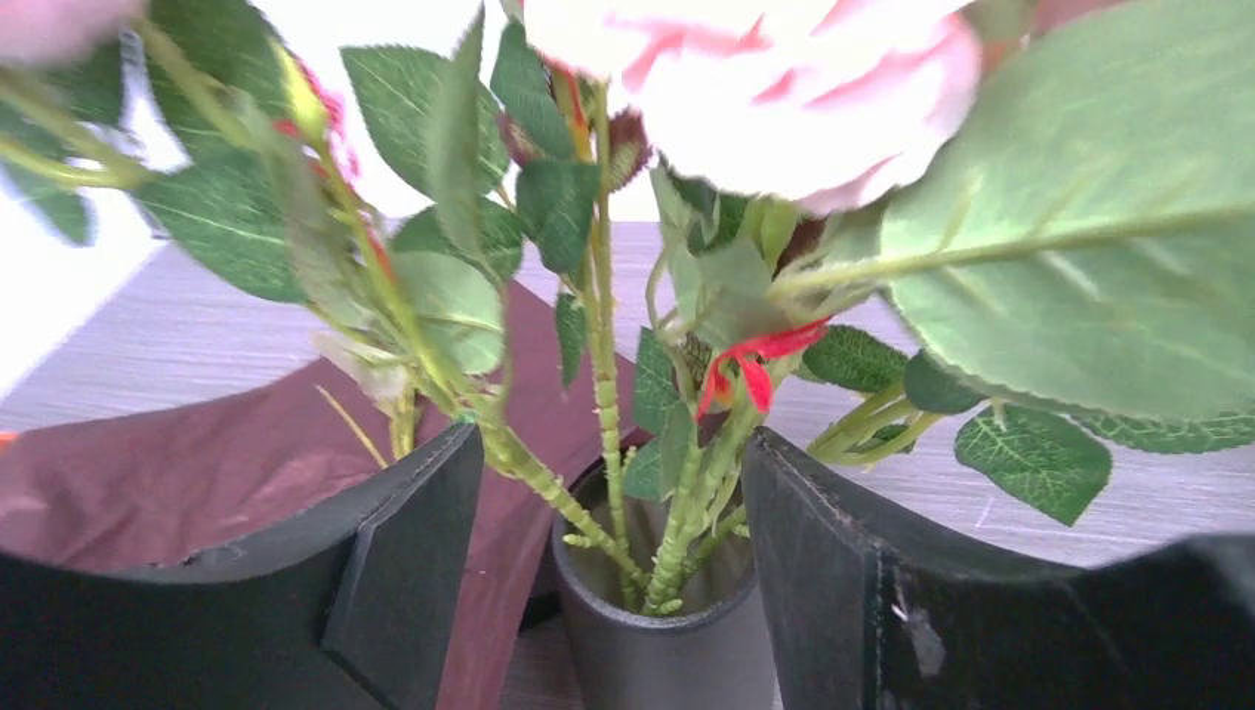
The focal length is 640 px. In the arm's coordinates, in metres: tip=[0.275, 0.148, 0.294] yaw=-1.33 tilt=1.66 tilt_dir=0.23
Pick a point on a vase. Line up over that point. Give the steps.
Vase: pixel (685, 661)
Where the gripper would land: (641, 582)
Gap right in the picture: about 0.011 m
Gap up in the picture: about -0.016 m
Picture right, in the arm's axes = (cos(yaw), sin(yaw)) = (cos(-1.33), sin(-1.33)) = (0.238, -0.971)
Picture up, in the arm's axes = (-sin(yaw), cos(yaw)) = (0.971, 0.238)
Move = gap right * picture right + gap up * picture up = 0.011 * (0.238, -0.971) + (-0.016) * (0.971, 0.238) = (-0.013, -0.014) m
Target = tip + move = (0.275, 0.148) + (-0.013, -0.014) = (0.262, 0.134) m
Distance to move = sqrt((-0.013)^2 + (-0.014)^2) = 0.019 m
Lined up before the move (within 0.02 m)? 0.019 < 0.02, so yes
